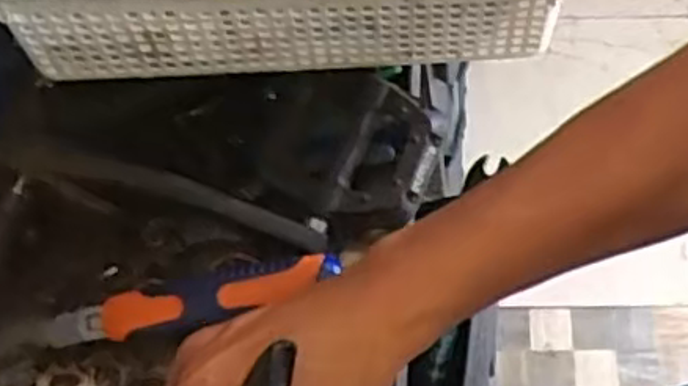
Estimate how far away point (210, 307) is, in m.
0.54
